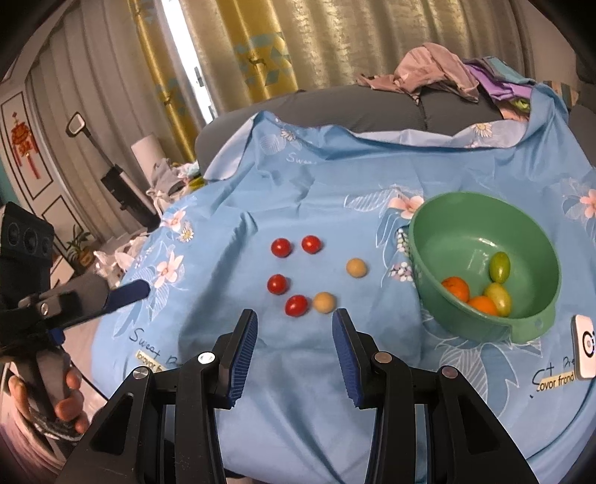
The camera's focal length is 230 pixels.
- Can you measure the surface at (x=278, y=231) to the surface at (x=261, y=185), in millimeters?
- approximately 215mm
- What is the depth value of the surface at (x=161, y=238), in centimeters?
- approximately 49.6cm
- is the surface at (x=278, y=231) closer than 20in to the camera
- yes
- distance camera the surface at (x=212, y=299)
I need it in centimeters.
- approximately 31.8cm
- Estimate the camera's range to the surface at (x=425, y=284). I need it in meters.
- approximately 0.199m
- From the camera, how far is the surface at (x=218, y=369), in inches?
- approximately 2.9in
